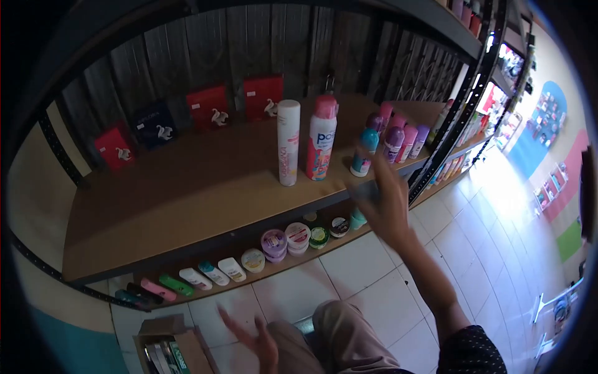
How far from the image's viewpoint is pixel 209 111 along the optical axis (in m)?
0.423

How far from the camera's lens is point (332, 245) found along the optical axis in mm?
716

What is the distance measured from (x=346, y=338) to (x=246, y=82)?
86.7 cm

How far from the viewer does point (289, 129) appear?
0.894 ft

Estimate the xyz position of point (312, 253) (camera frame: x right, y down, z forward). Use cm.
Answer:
(4.5, 22.3, 69.7)

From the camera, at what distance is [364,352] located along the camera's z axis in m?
0.375

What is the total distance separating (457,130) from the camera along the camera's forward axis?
17.71 inches

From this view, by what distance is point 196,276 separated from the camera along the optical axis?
0.503 m

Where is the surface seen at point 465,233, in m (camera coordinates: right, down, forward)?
(1.022, 0.245, 0.836)

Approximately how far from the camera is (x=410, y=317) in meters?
0.550

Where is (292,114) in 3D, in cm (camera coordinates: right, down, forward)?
(-1.2, -11.3, 25.8)

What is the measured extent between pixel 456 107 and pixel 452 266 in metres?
0.821

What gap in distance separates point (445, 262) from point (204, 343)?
1.180m

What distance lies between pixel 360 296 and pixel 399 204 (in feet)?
2.031

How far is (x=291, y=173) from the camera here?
350 mm

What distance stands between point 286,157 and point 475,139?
3.781ft

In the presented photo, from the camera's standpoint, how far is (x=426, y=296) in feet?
0.784

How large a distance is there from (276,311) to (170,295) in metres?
0.409
